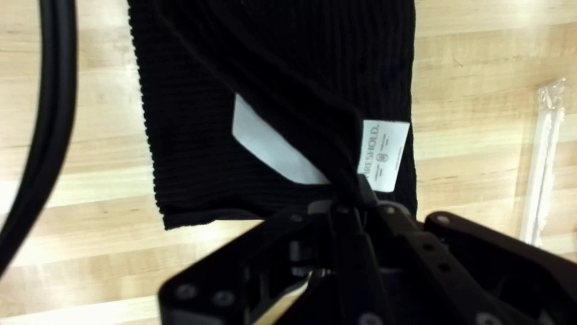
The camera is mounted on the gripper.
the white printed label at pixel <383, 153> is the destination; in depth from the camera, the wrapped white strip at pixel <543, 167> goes closer
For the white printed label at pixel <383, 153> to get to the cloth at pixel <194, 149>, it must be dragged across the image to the left.
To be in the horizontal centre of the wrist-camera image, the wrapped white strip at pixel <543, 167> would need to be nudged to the left.
